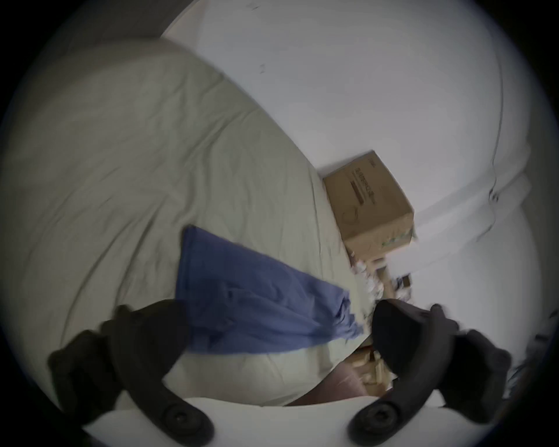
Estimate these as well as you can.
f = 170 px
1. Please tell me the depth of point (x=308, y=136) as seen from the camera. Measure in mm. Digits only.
1012
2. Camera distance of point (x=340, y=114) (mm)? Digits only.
866
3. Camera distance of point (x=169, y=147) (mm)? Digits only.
219
